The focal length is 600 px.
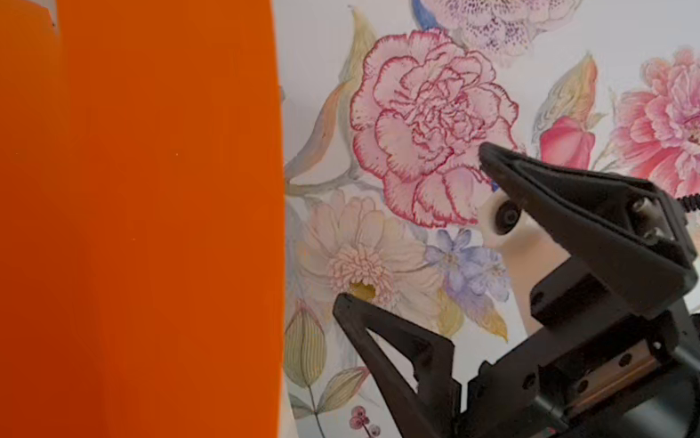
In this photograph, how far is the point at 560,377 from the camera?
258 mm

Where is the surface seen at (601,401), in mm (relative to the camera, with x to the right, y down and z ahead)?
(94, 67, 244)

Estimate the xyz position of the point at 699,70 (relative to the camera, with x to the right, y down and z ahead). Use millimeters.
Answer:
(254, -101, 498)

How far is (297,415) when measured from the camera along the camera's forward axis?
542 millimetres

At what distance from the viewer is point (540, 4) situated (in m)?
0.508

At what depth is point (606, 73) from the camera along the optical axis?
50.5 centimetres

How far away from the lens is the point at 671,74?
500mm

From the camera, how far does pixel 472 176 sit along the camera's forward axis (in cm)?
51.9

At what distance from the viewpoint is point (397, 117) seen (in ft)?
1.718

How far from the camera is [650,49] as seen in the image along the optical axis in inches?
19.73

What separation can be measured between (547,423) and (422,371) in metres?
0.067

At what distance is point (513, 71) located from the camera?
0.512m

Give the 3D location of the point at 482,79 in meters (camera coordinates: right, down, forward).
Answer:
(0.102, -0.104, 0.515)
